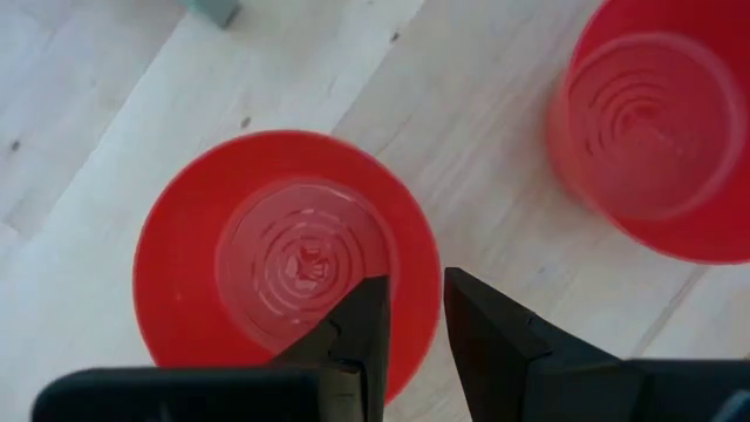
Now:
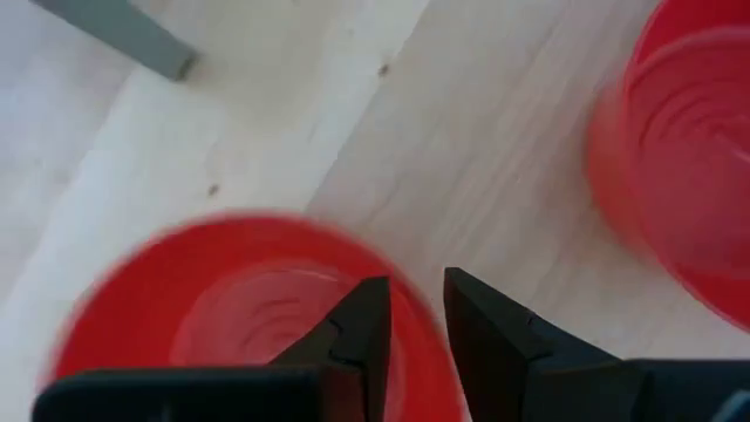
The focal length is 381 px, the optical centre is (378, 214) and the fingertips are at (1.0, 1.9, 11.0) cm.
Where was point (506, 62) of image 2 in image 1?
[490, 42]
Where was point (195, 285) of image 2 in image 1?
[226, 197]
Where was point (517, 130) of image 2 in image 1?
[494, 97]
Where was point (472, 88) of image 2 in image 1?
[462, 60]
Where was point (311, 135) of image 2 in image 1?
[331, 83]
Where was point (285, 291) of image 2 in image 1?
[307, 203]
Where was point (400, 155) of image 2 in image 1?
[402, 107]
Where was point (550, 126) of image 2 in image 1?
[519, 96]
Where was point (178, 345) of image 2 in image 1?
[219, 254]
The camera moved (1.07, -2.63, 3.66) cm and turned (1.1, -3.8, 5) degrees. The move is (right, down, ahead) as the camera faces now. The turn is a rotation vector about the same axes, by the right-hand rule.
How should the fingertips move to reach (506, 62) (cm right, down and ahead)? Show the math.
In image 1: (490, 42)
Lens distortion: small
With the camera's turn undone = (490, 42) rotated by (-1.1, 3.8, -5) degrees = (501, 37)
Parallax in y = 37 - 62 = -25 px
Pixels from centre = 37 - 214 = -177 px
Depth = (focal length · move down - pixels from centre · move ahead) / parallax = (381 · (-2.63) - (-177) · 3.66) / (-25) = (-1002.03 - (-647.82)) / (-25) = -354.21 / (-25) = 14.2 cm
Right of the camera = (x - centre x) · depth / focal length = (506 - 378) · 14.2 / 381 = 4.8 cm
Down from the camera = (y - centre y) · depth / focal length = (62 - 214) · 14.2 / 381 = -5.7 cm
Offset = (right, down, depth) - fingertips = (4.8, -5.7, 14.2) - (1.0, 1.9, 11.0) = (3.8, -7.6, 3.2) cm
Between the fingers? no
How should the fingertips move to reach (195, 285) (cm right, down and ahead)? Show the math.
In image 1: (226, 197)
Lens distortion: small
With the camera's turn undone = (226, 197) rotated by (-1.1, 3.8, -5) degrees = (254, 217)
Parallax in y = 217 - 285 = -68 px
Pixels from centre = 217 - 214 = 3 px
Depth = (focal length · move down - pixels from centre · move ahead) / parallax = (381 · (-2.63) - 3 · 3.66) / (-68) = (-1002.03 - 10.98) / (-68) = -1013.01 / (-68) = 14.9 cm
Right of the camera = (x - centre x) · depth / focal length = (195 - 378) · 14.9 / 381 = -7.2 cm
Down from the camera = (y - centre y) · depth / focal length = (285 - 214) · 14.9 / 381 = 2.8 cm
Offset = (right, down, depth) - fingertips = (-7.2, 2.8, 14.9) - (1.0, 1.9, 11.0) = (-8.2, 0.9, 3.9) cm
Between the fingers? no
